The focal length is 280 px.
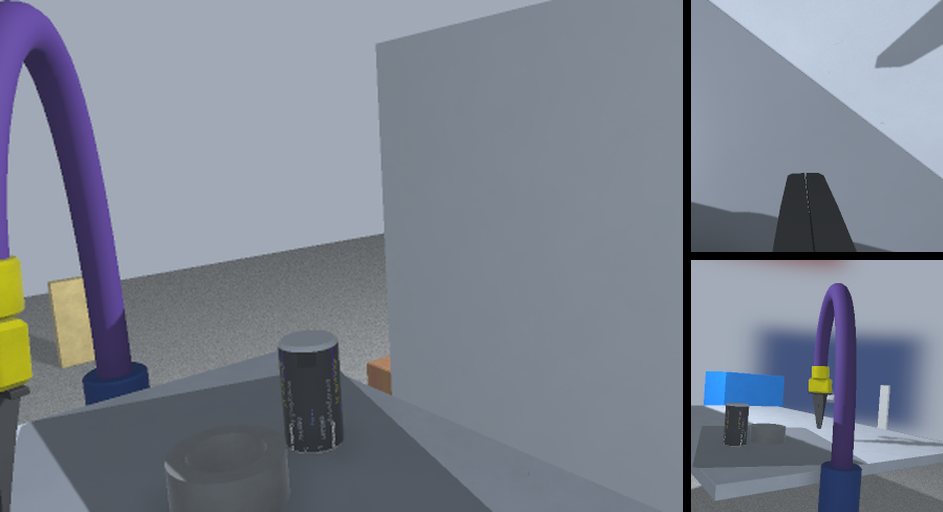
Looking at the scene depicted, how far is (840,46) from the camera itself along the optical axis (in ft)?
0.44

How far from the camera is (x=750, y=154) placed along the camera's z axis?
16.1 centimetres

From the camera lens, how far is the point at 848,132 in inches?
6.36

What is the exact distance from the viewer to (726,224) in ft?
0.63

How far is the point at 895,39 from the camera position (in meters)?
0.14

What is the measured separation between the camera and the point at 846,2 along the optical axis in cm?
12.5
